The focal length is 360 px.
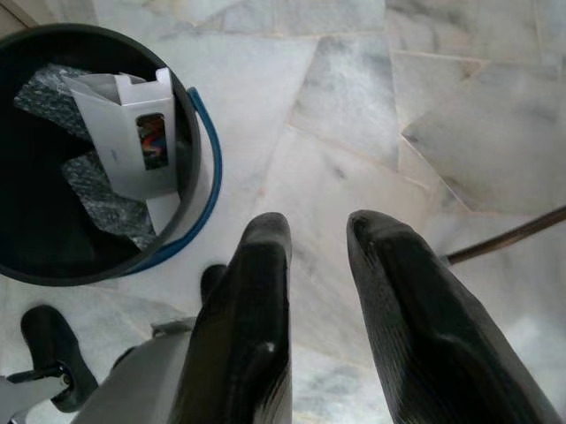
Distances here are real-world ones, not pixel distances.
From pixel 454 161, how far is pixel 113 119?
0.603 meters

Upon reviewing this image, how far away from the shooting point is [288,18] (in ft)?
2.307

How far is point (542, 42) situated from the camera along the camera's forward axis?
0.734 meters

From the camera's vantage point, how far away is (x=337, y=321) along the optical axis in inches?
26.07

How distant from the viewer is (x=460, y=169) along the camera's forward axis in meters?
0.702

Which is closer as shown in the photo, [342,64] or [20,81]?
[20,81]

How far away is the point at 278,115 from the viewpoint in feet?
2.260

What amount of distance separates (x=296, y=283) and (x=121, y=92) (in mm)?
434

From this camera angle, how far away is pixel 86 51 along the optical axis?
420mm

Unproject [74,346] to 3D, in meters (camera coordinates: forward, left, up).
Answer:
(0.629, 0.363, -0.241)

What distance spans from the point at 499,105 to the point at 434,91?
136mm

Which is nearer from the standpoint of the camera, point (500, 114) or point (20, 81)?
point (20, 81)

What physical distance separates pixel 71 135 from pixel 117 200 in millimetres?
129

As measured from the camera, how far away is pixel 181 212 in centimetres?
41.0

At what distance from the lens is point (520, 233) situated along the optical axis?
0.587 metres

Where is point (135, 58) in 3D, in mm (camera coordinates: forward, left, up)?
(416, 169, 174)

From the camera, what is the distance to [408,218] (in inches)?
27.03

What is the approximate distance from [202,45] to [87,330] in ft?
1.864

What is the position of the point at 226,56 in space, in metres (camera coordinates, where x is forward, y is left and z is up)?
(0.692, 0.107, 0.293)

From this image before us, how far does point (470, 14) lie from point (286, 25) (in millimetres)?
376
